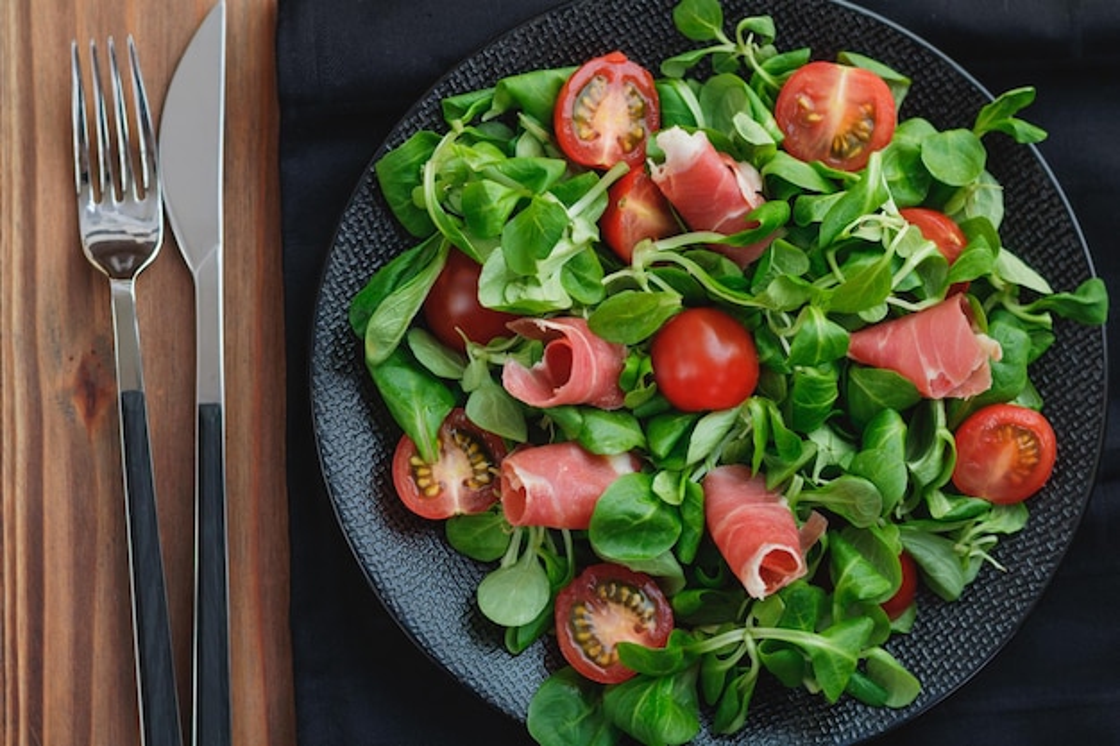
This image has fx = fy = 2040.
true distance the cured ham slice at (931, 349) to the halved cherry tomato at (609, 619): 0.124 m
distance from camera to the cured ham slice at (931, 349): 0.592 m
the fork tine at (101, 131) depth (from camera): 0.622 m
